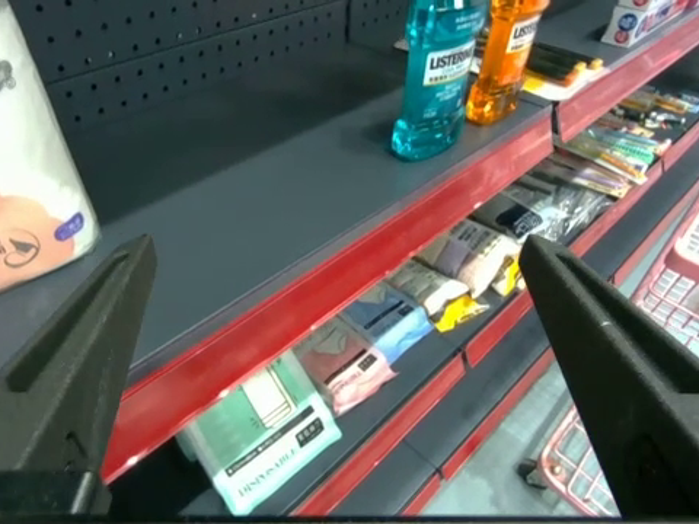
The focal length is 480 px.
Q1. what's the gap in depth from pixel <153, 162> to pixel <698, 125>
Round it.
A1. about 101 cm

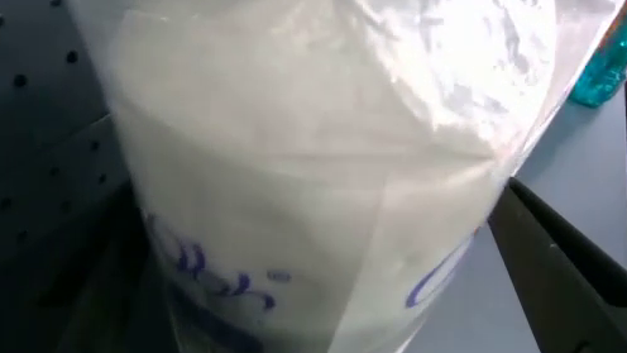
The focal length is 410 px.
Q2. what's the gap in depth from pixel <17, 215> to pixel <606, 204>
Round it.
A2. about 10 cm

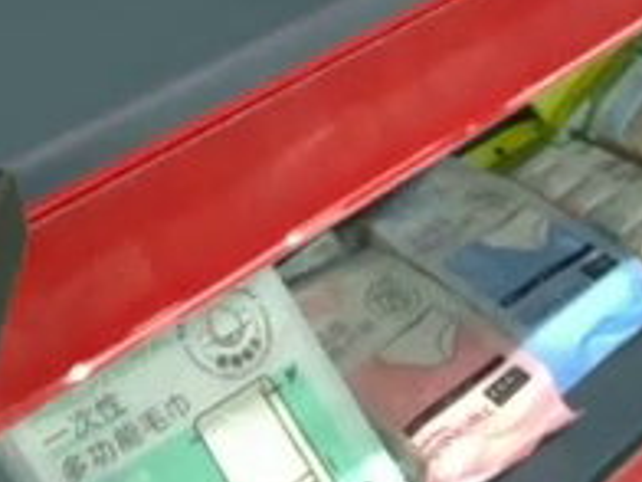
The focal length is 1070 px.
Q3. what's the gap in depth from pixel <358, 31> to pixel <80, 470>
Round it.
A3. about 28 cm

